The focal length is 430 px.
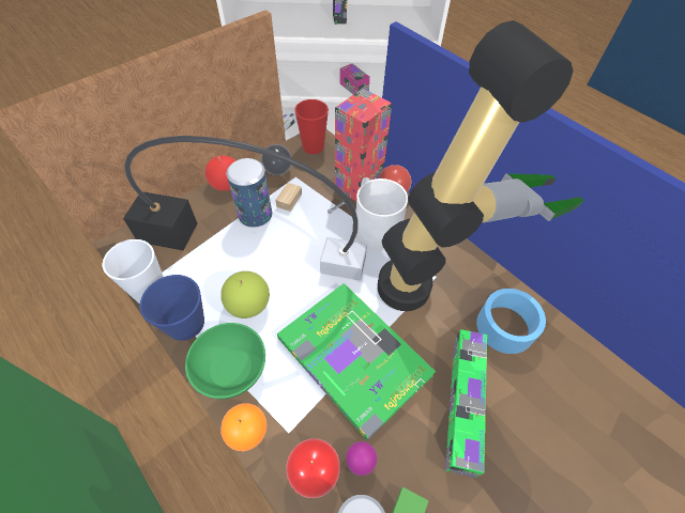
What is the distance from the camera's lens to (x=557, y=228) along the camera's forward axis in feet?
3.049

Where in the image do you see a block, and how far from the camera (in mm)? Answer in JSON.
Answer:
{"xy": [288, 197], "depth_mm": 850}

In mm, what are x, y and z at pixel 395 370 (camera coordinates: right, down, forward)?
(81, 173, 656)

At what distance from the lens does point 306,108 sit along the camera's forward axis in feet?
3.005

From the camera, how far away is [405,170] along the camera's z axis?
0.842 meters

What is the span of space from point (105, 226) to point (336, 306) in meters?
0.633

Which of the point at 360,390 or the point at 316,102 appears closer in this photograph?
the point at 360,390

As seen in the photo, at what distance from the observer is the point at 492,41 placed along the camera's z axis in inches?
17.32

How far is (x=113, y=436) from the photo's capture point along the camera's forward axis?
1.204 m

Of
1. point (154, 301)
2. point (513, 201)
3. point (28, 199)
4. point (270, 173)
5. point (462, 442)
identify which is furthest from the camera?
point (28, 199)

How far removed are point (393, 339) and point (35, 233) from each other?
1.653 metres

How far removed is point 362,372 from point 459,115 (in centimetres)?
62.8

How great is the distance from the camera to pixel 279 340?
0.698 m

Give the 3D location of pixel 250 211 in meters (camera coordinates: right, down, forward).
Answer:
(-0.166, -0.083, 0.789)

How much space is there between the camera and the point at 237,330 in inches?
26.76

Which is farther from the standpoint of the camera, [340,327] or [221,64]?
[221,64]

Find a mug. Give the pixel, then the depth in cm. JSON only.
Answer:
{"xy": [379, 203], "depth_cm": 82.6}

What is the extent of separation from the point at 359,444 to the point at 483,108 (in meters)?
0.447

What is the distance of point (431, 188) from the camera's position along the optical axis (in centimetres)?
56.4

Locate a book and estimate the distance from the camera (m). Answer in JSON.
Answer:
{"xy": [355, 359], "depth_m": 0.665}

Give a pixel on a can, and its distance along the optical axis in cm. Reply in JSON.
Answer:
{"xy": [249, 191], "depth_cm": 74.9}
